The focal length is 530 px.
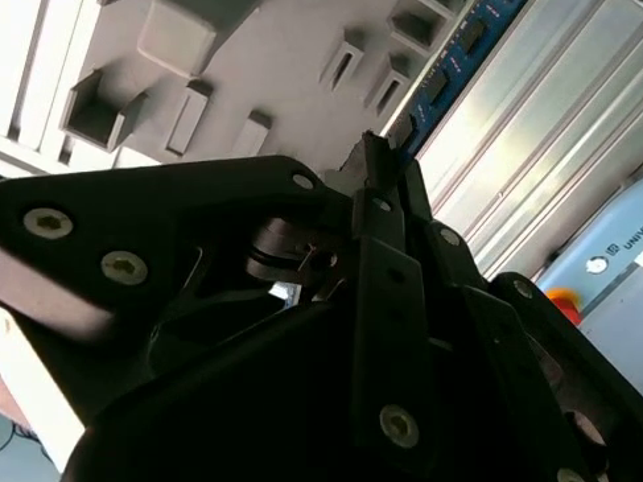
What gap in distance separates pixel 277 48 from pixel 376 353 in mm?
310

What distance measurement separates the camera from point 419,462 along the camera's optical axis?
2.57 inches

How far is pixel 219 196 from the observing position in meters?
0.100

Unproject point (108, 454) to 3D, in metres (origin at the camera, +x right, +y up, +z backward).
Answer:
(-0.022, -0.022, -0.057)

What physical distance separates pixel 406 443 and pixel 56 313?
0.050m

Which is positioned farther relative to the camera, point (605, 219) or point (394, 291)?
point (605, 219)

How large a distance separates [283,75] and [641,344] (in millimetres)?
392

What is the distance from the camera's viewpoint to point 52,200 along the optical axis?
0.081m

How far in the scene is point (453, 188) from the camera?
0.410m

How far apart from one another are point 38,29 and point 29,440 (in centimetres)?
179.9

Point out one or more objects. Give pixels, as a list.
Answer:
- fixture [244,16]

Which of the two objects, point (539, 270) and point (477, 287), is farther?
point (539, 270)

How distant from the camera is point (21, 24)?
1.177ft

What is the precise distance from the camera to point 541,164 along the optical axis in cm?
39.2

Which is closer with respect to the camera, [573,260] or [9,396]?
[9,396]

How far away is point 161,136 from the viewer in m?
0.392

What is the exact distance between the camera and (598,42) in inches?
13.27

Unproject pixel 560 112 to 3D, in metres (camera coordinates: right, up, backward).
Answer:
(0.174, 0.093, -0.367)
